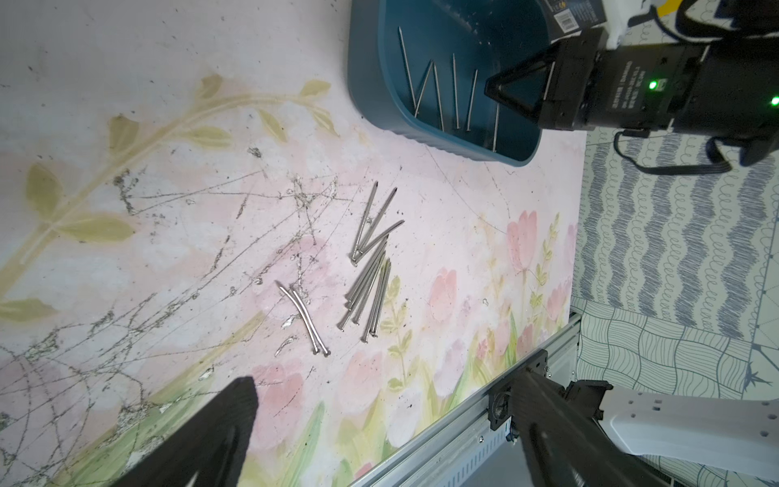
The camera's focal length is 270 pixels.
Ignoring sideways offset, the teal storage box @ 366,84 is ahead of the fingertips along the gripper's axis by 17 cm.
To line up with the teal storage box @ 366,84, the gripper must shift left.
